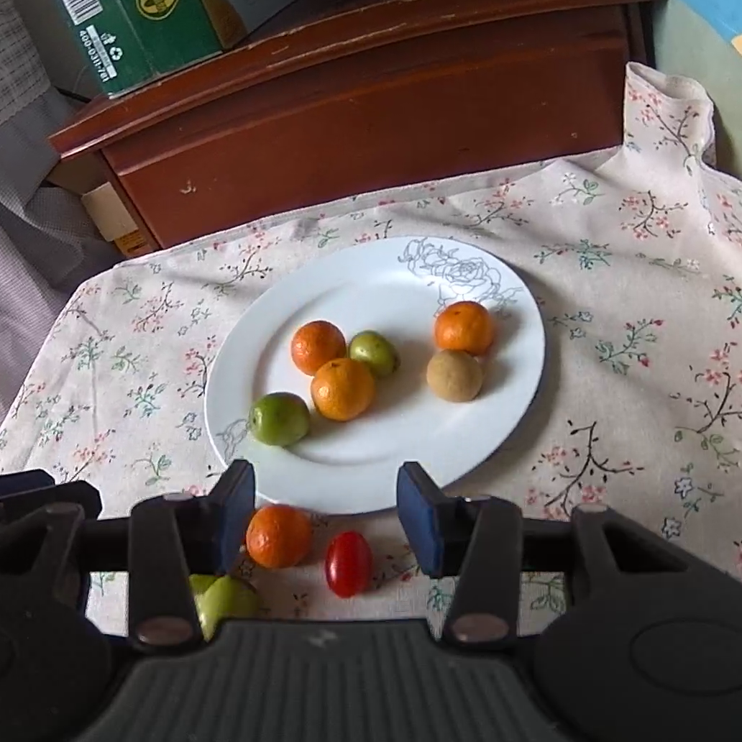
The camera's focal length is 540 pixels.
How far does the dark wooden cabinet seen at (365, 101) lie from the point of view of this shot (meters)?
0.360 m
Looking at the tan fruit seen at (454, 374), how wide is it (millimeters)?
30 mm
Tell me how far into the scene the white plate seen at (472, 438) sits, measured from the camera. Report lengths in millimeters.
248 mm
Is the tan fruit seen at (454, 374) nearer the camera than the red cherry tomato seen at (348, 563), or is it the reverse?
the red cherry tomato
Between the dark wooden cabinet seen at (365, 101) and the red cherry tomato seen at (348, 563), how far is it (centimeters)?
30.8 cm
